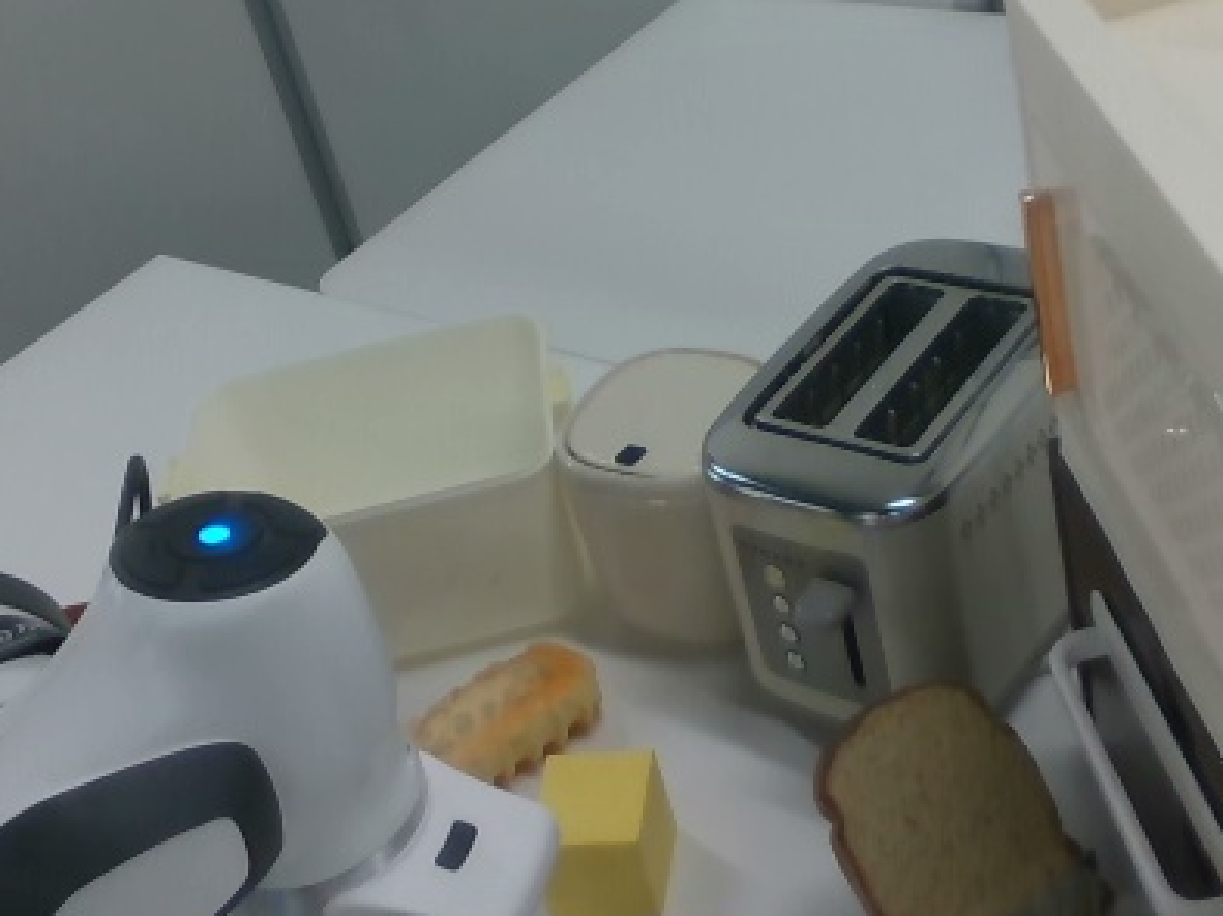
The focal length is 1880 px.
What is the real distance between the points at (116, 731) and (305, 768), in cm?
7.0
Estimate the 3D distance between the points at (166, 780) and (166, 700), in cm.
2.6
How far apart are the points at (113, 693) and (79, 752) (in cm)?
2.1
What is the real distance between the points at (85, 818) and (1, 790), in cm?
2.8
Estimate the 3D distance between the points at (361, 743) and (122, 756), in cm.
8.7
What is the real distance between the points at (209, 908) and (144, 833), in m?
0.041
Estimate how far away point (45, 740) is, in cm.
59.9
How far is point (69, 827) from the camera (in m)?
0.588
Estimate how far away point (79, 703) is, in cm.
60.3
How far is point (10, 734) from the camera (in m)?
0.606
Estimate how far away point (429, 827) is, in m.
0.699
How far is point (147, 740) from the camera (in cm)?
60.4
